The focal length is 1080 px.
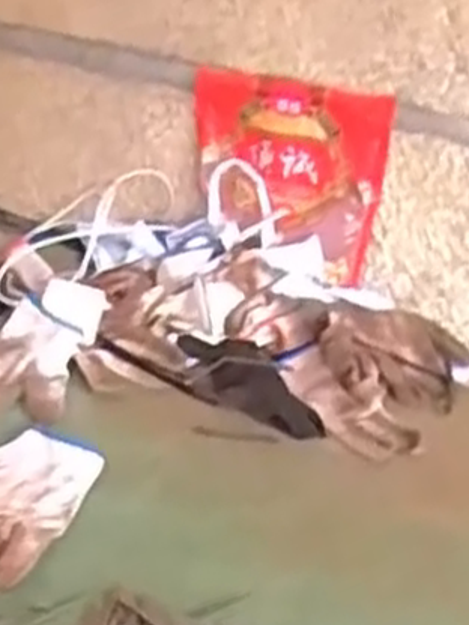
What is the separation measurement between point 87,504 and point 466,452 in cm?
31.0

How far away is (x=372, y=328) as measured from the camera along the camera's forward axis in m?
1.01

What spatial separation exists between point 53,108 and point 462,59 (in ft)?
1.52

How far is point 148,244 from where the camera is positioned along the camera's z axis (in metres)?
1.12

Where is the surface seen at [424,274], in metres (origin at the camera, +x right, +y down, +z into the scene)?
(0.178, -0.036, 1.049)

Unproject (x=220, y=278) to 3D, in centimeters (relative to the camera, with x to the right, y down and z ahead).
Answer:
(-1.4, -3.2, 103.3)

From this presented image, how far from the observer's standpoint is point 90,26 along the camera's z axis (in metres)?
1.21

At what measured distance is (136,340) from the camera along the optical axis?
3.295 ft

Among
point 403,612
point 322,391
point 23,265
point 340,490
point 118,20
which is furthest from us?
point 118,20

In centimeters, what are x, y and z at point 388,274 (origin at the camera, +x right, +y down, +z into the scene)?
(14.7, -3.7, 106.8)

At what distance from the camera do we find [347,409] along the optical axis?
924 millimetres

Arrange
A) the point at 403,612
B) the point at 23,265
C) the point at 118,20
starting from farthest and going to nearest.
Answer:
the point at 118,20, the point at 23,265, the point at 403,612

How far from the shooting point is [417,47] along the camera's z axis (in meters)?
1.00

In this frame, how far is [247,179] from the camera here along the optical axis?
1104 millimetres

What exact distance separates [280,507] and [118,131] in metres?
0.55

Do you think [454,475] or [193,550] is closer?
[193,550]

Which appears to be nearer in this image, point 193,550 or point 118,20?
point 193,550

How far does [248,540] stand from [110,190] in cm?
49.5

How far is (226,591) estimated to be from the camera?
72.2 cm

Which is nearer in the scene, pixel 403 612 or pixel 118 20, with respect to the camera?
pixel 403 612

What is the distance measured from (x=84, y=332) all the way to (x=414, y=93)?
374 millimetres

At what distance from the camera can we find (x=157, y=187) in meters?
1.17

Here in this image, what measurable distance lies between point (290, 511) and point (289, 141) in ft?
1.35
